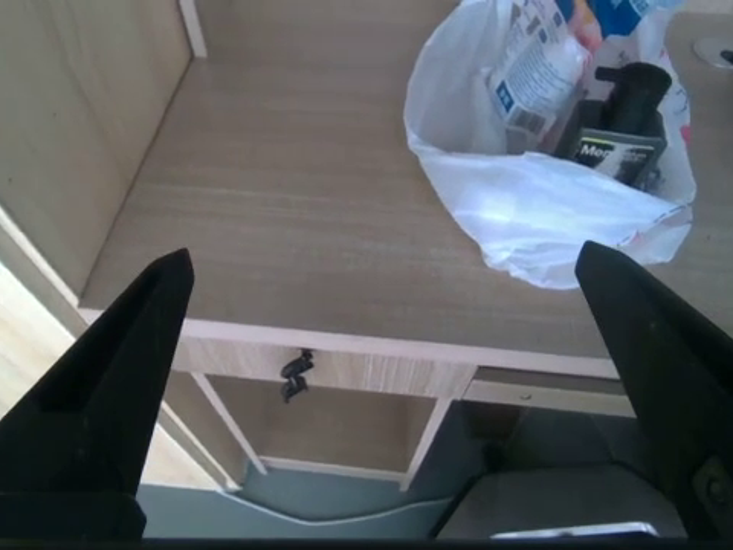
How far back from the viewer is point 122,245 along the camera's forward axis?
1.318 feet

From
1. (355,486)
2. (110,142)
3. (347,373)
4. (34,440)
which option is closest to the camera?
(34,440)

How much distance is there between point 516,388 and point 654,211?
7.57 inches

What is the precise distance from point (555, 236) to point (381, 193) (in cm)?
15.1

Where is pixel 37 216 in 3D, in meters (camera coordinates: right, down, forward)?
(-0.214, -0.038, 0.317)

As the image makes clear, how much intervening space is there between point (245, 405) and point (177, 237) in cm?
41.0

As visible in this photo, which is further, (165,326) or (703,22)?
(703,22)

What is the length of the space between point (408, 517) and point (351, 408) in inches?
9.08

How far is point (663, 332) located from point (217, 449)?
77.8cm

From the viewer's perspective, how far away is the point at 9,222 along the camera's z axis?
0.292 meters

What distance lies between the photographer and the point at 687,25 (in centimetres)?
63.2

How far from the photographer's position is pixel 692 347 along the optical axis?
0.093 metres

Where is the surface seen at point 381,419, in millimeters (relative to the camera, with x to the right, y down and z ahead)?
(27, 267, 928)

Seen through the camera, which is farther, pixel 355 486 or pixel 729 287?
pixel 355 486

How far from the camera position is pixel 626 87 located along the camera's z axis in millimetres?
339

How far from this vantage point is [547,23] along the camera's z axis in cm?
44.6

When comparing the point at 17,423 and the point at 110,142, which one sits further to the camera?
the point at 110,142

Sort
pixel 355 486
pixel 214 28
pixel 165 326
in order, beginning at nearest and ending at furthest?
pixel 165 326 → pixel 214 28 → pixel 355 486

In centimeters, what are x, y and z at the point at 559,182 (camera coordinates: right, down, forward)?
(13.1, -6.2, 35.3)

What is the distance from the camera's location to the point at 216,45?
0.564 metres

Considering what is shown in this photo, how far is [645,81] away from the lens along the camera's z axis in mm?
336

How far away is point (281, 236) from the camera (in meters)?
0.415

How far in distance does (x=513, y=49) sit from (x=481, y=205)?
0.196 metres
